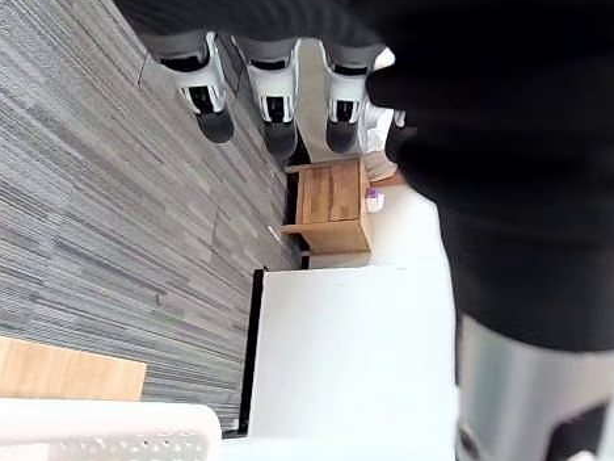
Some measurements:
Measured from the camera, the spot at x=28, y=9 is 81.3 centimetres away.
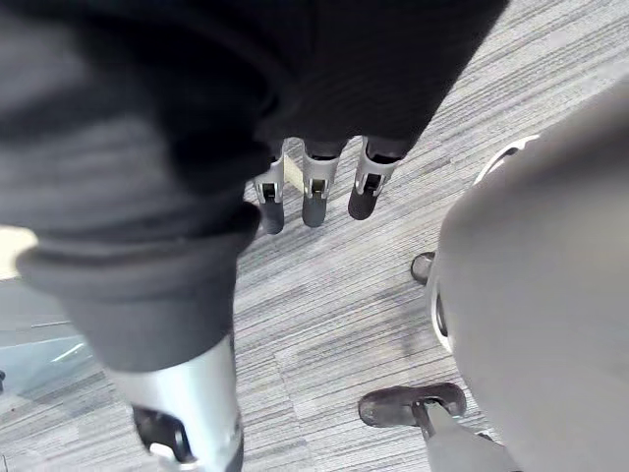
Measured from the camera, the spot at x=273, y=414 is 63.0 centimetres away.
